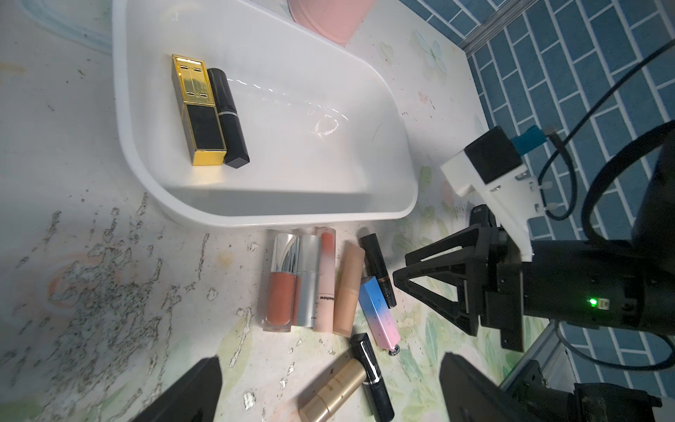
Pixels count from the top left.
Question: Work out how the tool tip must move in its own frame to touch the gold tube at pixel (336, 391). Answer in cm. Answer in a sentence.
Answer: Go 0.6 centimetres to the right, 12.2 centimetres down and 5.9 centimetres forward.

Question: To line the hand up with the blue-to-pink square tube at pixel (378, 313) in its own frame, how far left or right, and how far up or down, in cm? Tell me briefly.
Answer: Shift 5.1 centimetres to the right and 9.9 centimetres down.

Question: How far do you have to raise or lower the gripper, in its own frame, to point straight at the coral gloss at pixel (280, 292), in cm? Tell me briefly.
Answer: It's 4.2 centimetres down in the gripper's frame.

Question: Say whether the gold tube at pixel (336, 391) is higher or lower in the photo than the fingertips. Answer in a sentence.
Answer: In the photo, the gold tube at pixel (336, 391) appears lower than the fingertips.

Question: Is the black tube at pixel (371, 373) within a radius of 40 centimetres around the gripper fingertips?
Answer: Yes

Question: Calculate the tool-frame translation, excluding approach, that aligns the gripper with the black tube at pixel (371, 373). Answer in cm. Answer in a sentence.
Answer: It's 4.0 centimetres to the right and 13.1 centimetres down in the gripper's frame.

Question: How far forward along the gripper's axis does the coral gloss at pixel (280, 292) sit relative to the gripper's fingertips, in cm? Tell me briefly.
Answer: Around 8.4 centimetres to go.

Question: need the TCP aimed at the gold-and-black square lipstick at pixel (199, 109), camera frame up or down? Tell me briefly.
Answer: Should be up.

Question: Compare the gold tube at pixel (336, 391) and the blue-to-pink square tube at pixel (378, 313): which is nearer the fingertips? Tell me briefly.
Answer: I'd say the gold tube.

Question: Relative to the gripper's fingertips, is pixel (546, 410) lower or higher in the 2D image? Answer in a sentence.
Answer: In the 2D image, pixel (546, 410) appears lower than the gripper's fingertips.

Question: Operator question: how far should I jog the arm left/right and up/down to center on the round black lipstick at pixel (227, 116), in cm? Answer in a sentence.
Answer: The offset is 8.3 centimetres to the left and 7.5 centimetres up.

